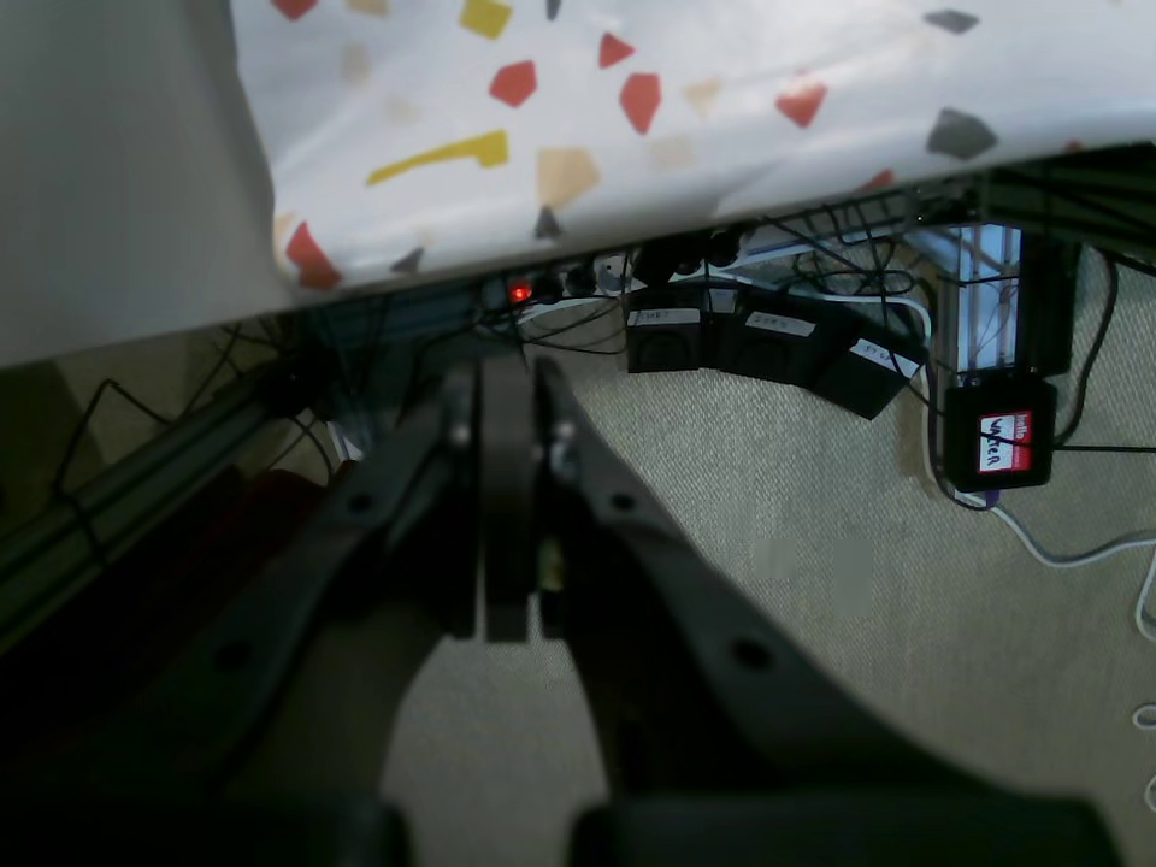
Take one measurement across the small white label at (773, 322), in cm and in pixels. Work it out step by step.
Physical size ≈ 7.9 cm
Edges: (748, 317), (813, 330)
Apparent size = sqrt((813 - 748)^2 + (330 - 317)^2) = 66 px
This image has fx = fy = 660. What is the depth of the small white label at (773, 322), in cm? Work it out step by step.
Depth = focal length * physical size / apparent size = 660 * 7.9 / 66 = 79.0 cm
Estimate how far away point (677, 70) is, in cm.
12.0
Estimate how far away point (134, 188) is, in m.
0.158
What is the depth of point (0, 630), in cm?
41.7
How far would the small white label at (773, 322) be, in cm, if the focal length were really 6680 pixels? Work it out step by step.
Depth = focal length * physical size / apparent size = 6680 * 7.9 / 66 = 799.6 cm
